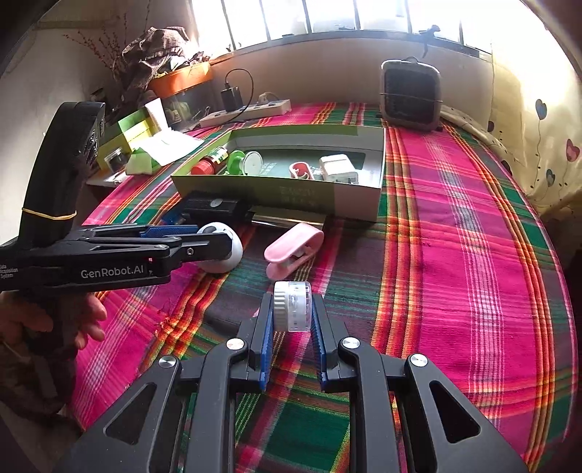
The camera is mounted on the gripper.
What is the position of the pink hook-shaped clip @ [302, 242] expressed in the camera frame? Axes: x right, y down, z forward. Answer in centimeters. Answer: (0.9, -0.1, 15.2)
